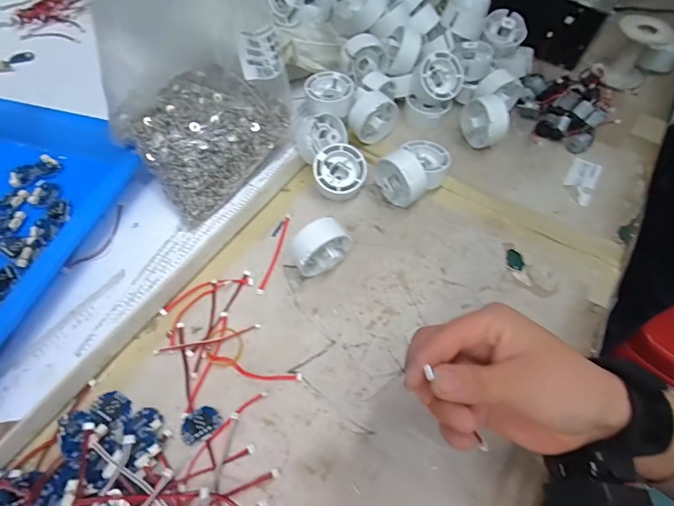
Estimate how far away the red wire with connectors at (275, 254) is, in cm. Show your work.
Opposite edges: (289, 215), (260, 294)
True size ≈ 8.1 cm
Size in pixels = √((289 − 260)² + (294 − 215)²) = 84 px
Focal length ≈ 380 px
Distance from the camera = focal length × true size / size in pixels = 380 × 8.1 / 84 = 36.6 cm
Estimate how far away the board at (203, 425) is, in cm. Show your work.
Opposite edges: (181, 435), (219, 413)
True size ≈ 3.4 cm
Size in pixels = √((219 − 181)² + (435 − 413)²) = 44 px
Distance from the camera = focal length × true size / size in pixels = 380 × 3.4 / 44 = 29.4 cm
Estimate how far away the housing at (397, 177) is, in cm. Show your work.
Opposite edges: (386, 155), (415, 202)
True size ≈ 5.6 cm
Size in pixels = √((415 − 386)² + (202 − 155)²) = 55 px
Distance from the camera = focal length × true size / size in pixels = 380 × 5.6 / 55 = 38.7 cm
